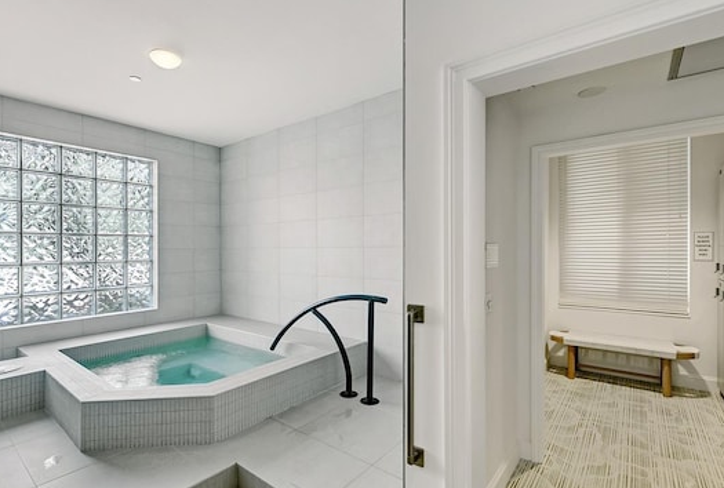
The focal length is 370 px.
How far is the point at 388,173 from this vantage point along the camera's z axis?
3.62 meters

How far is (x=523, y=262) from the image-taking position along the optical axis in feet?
8.42

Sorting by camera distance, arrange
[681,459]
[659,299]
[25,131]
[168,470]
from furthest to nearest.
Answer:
[659,299], [25,131], [681,459], [168,470]

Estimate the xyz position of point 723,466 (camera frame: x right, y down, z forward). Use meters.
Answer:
(2.27, 1.41, 2.52)

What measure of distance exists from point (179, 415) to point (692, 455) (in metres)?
3.37

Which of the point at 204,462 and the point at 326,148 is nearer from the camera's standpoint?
the point at 204,462

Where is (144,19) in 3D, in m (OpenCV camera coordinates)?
(-1.43, -1.46, 2.37)

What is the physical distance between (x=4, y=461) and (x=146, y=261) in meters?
2.81

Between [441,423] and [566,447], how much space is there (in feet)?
6.06

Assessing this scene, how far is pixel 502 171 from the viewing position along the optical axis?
90.5 inches

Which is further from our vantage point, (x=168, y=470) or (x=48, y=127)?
(x=48, y=127)

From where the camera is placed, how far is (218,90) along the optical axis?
346 centimetres

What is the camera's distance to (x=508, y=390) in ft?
7.85

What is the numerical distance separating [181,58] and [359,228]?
2.12 metres

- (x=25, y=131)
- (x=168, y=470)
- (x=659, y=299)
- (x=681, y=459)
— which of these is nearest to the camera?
(x=168, y=470)

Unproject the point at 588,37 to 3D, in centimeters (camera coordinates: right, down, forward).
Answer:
(66, -60, 115)

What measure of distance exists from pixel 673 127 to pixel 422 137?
1.65 metres

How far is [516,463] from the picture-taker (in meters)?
2.49

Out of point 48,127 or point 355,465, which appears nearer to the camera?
point 355,465

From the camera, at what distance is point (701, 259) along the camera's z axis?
3.92m

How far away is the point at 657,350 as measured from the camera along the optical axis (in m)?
3.73

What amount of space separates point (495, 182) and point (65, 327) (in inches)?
172

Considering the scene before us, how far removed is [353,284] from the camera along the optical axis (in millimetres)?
3854
